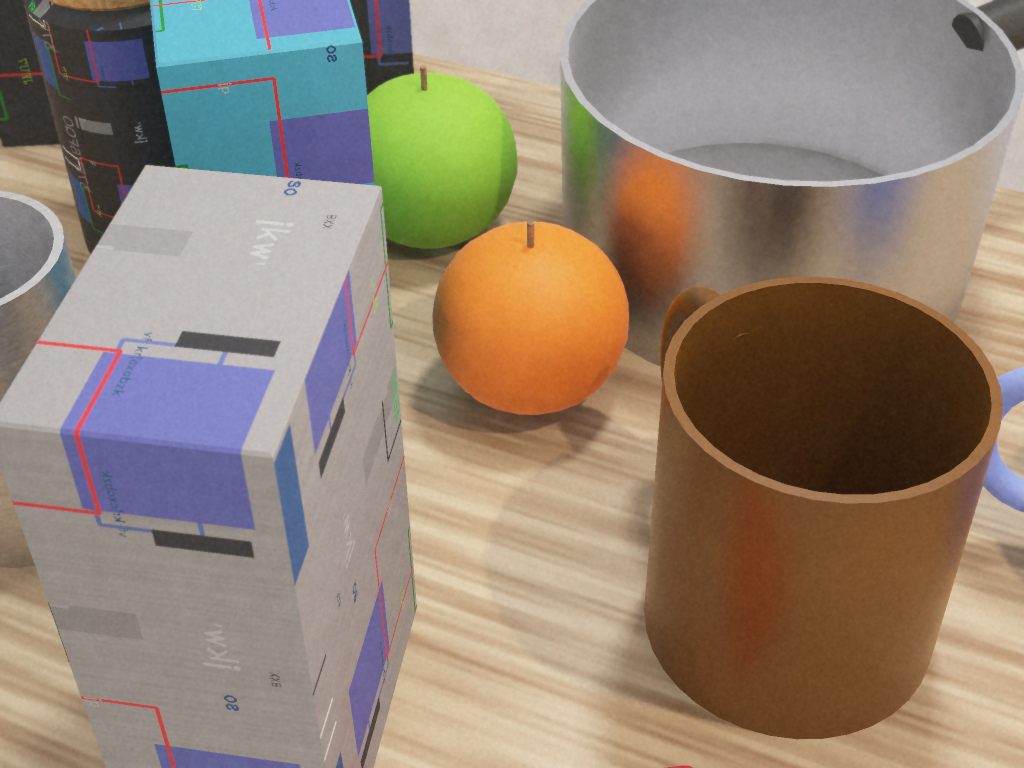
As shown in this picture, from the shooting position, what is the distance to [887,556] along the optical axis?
1.269ft

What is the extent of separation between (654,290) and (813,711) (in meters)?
0.17

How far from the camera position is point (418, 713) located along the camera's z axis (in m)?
0.45

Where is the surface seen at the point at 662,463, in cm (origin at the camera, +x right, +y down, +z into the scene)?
(4.2, 2.2, 41.7)

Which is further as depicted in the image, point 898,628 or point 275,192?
point 898,628

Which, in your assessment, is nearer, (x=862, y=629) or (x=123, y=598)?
(x=123, y=598)

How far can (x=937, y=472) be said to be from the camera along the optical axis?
44.7 centimetres

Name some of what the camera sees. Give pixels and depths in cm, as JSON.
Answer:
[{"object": "pot", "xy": [786, 124], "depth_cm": 66.0}]

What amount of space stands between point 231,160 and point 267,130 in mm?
15

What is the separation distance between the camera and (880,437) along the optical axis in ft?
1.52

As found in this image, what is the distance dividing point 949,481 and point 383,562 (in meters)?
0.16

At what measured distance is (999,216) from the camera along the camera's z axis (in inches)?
24.91

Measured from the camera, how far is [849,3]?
614mm

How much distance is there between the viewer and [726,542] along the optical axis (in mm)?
398

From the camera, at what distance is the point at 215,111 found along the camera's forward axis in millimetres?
425

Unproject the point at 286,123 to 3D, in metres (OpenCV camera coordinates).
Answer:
(-0.066, -0.076, 0.433)

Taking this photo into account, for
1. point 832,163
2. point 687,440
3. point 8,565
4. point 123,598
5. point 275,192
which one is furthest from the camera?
point 832,163

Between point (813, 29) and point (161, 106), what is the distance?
0.28 m
